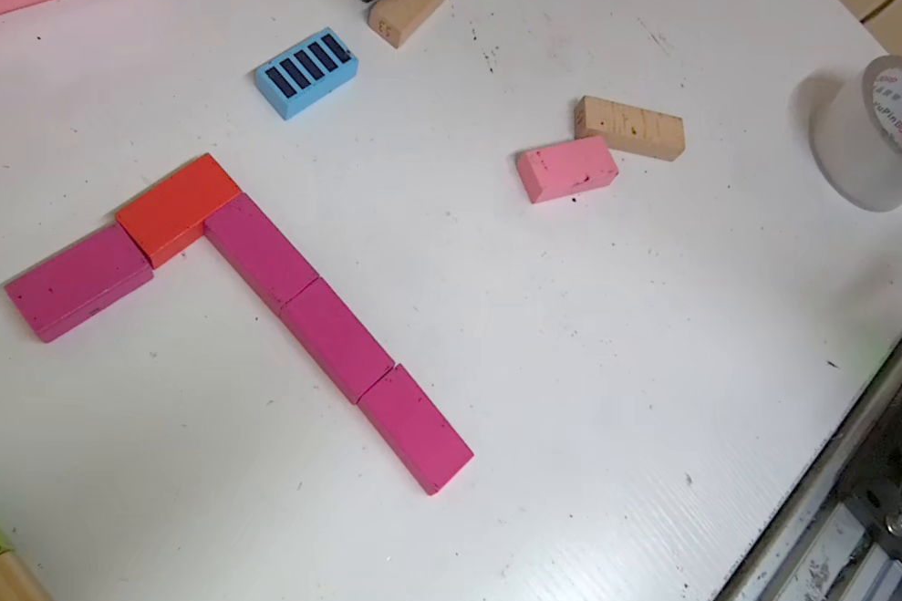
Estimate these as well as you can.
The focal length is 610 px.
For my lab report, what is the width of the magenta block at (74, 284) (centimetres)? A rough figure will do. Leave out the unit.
3

